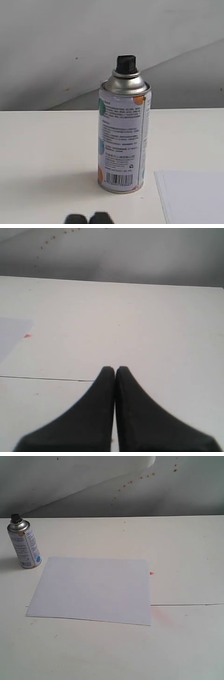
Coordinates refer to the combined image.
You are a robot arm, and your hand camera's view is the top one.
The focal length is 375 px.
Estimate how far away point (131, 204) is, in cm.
44.9
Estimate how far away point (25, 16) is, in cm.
70.4
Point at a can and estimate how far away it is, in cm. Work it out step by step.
Pixel: (123, 134)
Edge pixels: (122, 194), (126, 55)
Span in the image = sqrt((126 - 122)^2 + (194 - 55)^2) = 139 px
Physical span: about 16.5 cm
Depth = focal length * physical span / span in the image = 375 * 16.5 / 139 = 44.5 cm
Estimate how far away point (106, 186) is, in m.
0.472
